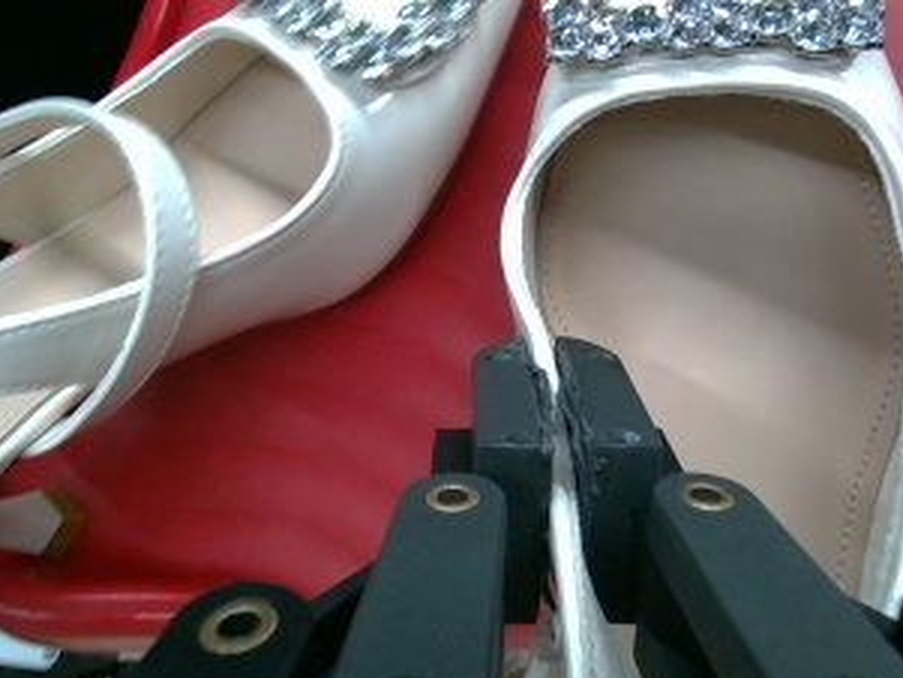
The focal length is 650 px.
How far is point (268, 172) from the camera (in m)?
0.170
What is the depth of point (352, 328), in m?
0.173
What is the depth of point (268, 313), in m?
0.154
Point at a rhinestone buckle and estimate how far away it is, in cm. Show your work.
Position in the image: (598, 31)
Edges: (550, 31), (883, 31)
Size in the image = 883 − 550 = 333 px
True size ≈ 6.2 cm
Depth = focal length × true size ÷ size in the image = 650 × 6.2 ÷ 333 = 12.1 cm
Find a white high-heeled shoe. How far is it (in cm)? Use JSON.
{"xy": [289, 127], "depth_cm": 16.9}
